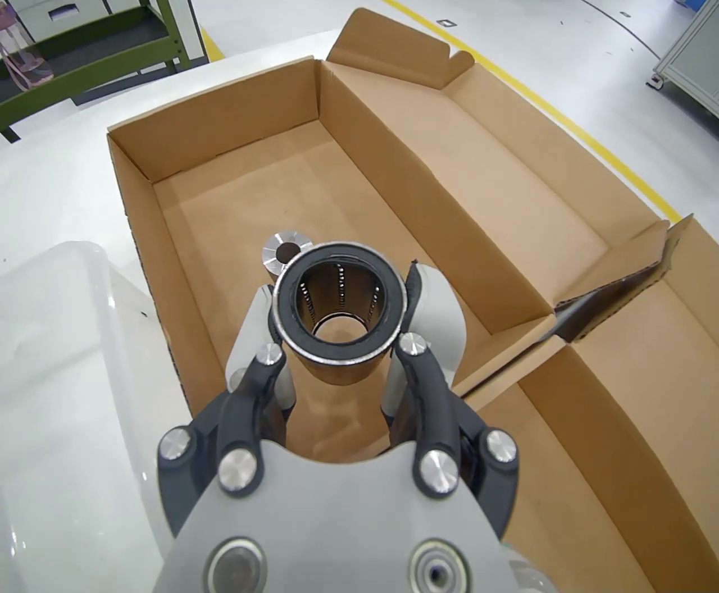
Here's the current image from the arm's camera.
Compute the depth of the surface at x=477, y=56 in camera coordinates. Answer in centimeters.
Around 150 centimeters
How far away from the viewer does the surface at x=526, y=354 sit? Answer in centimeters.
Around 15 centimeters
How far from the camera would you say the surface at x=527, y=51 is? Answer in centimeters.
Around 157 centimeters
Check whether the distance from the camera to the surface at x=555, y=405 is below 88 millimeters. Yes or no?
No
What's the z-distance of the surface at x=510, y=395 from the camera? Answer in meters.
Around 0.20 meters
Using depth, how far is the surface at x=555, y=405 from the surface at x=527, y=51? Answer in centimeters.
Around 232 centimeters
